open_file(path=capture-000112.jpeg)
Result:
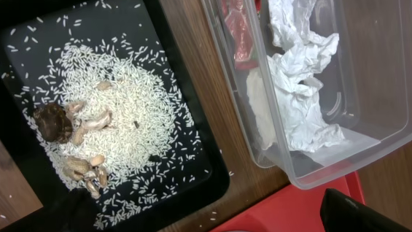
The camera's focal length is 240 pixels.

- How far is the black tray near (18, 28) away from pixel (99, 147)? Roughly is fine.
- Roughly 0.15 meters
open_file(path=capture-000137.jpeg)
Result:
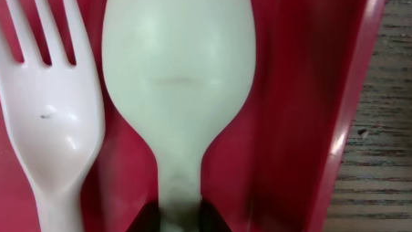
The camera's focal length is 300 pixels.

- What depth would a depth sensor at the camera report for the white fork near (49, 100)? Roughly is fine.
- Roughly 0.07 meters
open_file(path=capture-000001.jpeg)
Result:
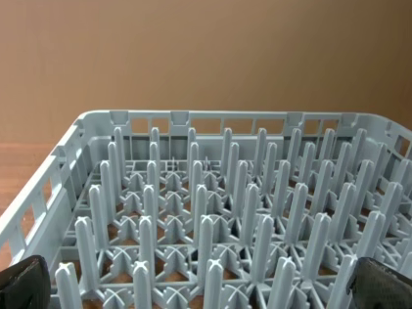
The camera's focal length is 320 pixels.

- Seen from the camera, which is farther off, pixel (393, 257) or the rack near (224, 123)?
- The rack near (224, 123)
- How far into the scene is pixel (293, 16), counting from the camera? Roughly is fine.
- Roughly 0.54 meters
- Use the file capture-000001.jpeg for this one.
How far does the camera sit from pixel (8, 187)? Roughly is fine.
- Roughly 0.46 meters
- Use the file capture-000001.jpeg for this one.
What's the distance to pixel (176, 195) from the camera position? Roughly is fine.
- Roughly 0.41 meters
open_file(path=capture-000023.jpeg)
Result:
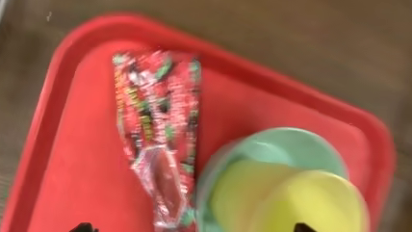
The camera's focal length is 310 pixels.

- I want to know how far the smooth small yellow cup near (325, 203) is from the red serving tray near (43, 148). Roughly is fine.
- Roughly 0.18 meters
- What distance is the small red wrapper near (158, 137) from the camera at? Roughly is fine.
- Roughly 0.22 meters
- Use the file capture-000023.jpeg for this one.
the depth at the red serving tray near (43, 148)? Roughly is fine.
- Roughly 0.19 meters
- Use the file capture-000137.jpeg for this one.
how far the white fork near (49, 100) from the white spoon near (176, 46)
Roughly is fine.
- Roughly 0.03 meters
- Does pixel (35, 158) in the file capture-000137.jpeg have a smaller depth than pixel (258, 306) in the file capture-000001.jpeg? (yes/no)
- Yes
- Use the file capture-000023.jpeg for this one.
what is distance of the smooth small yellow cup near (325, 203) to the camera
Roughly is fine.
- Roughly 0.18 meters
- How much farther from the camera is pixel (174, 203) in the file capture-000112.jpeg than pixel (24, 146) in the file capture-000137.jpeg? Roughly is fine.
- 0.24 meters
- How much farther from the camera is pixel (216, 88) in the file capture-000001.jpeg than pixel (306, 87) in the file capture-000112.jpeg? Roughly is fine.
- 0.28 meters
